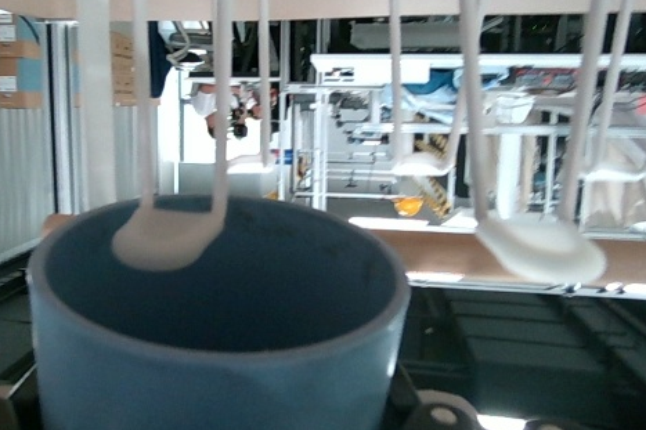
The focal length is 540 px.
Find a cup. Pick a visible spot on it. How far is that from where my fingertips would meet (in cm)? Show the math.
Where the fingertips would meet: pixel (223, 367), depth: about 16.4 cm
Cup: pixel (217, 368), depth: about 7.7 cm
Ahead = object depth - fingertip depth = 7.7 - 16.4 = -8.7 cm
Right of the fingertips: about 0.5 cm
Down from the fingertips: about -3.3 cm
Total distance = sqrt(ahead^2 + right^2 + down^2) = sqrt((-8.7)^2 + 0.5^2 + (-3.3)^2) = 9.3 cm
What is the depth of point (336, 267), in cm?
13.1
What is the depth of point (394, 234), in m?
0.15
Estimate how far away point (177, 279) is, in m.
0.14
